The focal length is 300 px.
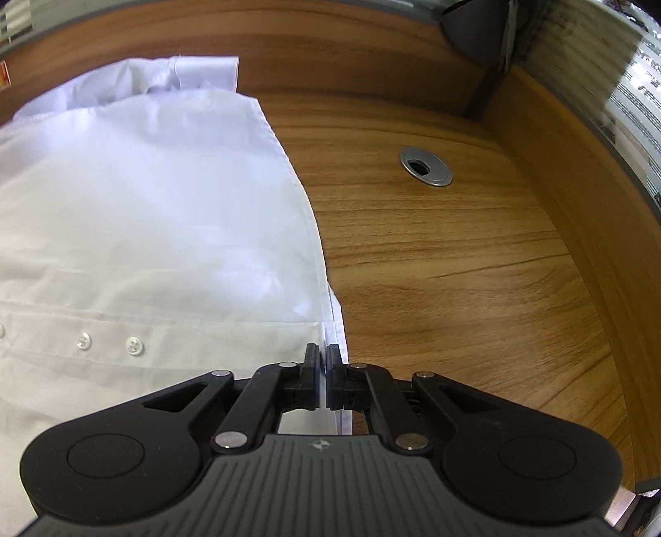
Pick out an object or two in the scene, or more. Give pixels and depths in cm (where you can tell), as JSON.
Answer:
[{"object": "bare desk", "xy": [454, 269], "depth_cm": 23.1}, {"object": "metal cable grommet", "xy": [425, 165]}, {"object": "shirt", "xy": [144, 206], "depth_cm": 20.4}]

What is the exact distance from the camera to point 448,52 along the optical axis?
1.037ft

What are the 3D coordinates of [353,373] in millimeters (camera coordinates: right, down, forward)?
(11, 33, 101)

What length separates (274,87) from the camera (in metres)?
0.335

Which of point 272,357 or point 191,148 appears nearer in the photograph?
point 272,357

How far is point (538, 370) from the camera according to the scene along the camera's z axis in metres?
0.197

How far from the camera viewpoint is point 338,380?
0.325ft

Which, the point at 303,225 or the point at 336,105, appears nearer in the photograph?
the point at 303,225

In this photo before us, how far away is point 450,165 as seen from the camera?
31.1 cm

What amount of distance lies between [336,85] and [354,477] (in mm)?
417

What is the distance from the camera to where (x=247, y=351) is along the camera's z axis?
16.5cm

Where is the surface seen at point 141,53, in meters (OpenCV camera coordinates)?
(-0.210, -0.264, 0.247)

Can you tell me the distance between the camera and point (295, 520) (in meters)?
0.037

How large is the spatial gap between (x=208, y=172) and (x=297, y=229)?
0.306 ft

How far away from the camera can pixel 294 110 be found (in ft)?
1.032

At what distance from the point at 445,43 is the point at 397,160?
217 millimetres

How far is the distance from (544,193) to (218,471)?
0.436 metres

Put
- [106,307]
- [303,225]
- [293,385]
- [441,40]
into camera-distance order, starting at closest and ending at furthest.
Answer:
[293,385], [106,307], [303,225], [441,40]
